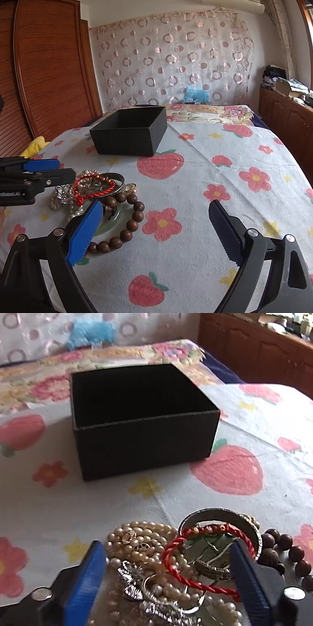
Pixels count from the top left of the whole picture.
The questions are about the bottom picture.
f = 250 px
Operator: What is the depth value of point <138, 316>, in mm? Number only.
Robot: 1802
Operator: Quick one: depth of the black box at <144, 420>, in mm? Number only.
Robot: 195
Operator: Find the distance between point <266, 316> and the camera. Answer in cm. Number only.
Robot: 137.0
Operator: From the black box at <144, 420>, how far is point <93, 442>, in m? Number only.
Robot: 0.043
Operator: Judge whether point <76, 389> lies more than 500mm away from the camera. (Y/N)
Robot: N
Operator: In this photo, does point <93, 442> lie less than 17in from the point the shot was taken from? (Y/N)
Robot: Y
